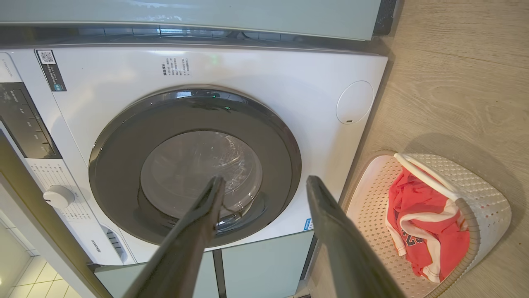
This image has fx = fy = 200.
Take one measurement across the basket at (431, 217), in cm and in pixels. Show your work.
Real span ≈ 22.5 cm
Opposite edges: (379, 156), (472, 266)
Span in pixels = √((472 − 379)² + (266 − 156)²) = 144 px
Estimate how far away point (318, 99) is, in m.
0.49
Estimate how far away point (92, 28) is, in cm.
35.3
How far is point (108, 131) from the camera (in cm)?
37.2
